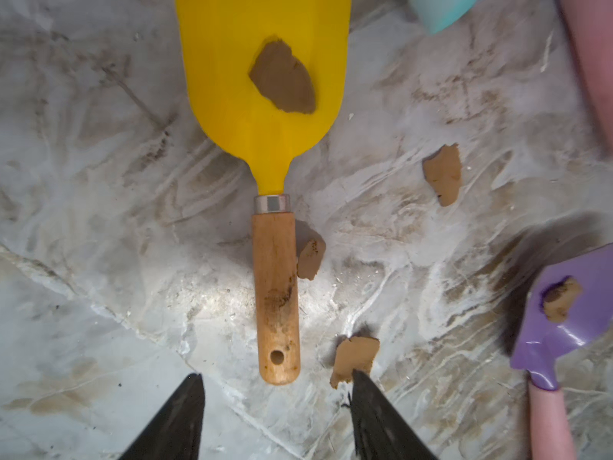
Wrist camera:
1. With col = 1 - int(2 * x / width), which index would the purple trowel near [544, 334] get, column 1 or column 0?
Column 0
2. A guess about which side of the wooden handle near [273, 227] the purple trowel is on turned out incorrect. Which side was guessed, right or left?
Left
